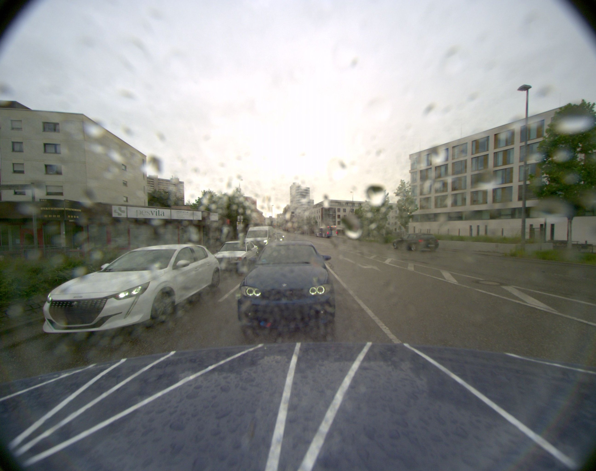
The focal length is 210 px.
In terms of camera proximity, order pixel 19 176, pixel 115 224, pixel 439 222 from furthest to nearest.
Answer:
pixel 439 222 → pixel 19 176 → pixel 115 224

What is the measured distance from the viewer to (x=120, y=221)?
16.1 metres

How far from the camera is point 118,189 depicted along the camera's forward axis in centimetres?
3422

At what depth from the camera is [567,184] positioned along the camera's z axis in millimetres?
11077

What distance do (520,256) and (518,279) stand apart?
673cm

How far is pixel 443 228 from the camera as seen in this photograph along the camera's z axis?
45.5 m

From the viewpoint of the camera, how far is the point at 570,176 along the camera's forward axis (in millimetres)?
10019

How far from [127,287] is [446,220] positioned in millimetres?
53989

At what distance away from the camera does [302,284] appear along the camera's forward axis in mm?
3639

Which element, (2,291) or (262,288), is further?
(2,291)

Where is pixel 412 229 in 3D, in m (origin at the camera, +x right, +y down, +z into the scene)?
(27.74, -1.97, 51.13)

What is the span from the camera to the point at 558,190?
35.3 feet

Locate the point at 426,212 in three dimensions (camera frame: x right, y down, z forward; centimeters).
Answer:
(2933, -580, 4836)

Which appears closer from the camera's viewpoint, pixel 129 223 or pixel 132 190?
pixel 129 223

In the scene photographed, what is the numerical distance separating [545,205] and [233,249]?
57.4 ft

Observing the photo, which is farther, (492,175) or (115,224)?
(492,175)

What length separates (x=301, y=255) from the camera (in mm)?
5400

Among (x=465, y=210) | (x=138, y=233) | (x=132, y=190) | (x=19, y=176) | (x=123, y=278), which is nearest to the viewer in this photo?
(x=123, y=278)

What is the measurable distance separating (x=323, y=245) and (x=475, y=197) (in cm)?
3973

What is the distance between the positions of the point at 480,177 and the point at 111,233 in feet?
184

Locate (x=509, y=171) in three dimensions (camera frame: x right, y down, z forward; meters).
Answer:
(37.86, -11.87, 37.59)

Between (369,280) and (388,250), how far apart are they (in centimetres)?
1247

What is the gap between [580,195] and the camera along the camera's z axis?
10.1 meters
